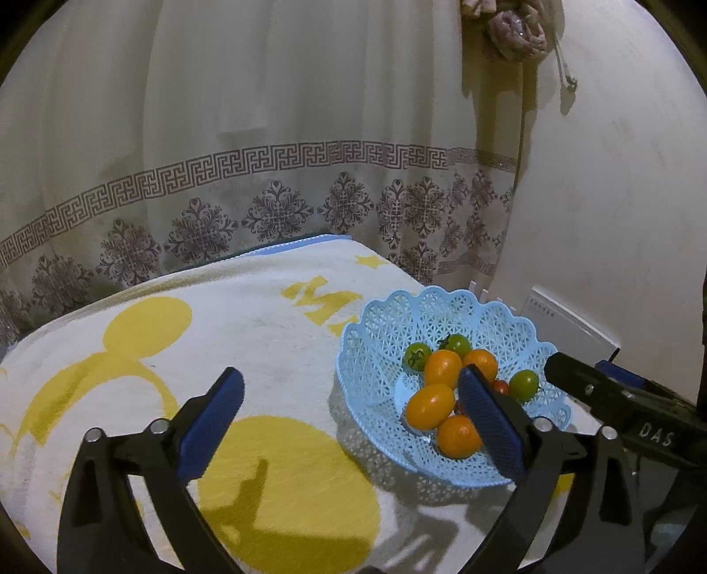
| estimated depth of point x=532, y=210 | 0.749m |
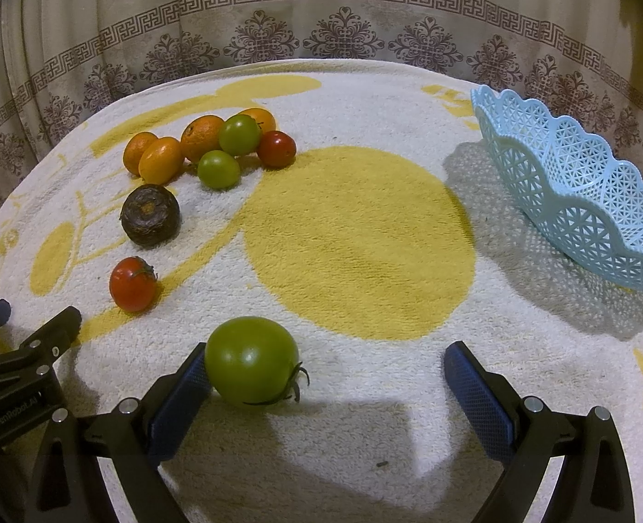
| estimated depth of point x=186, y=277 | 0.140m |
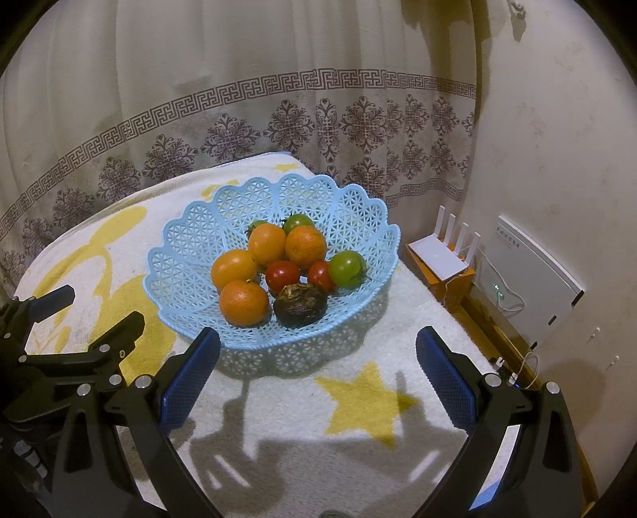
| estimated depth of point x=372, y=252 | 0.205m |
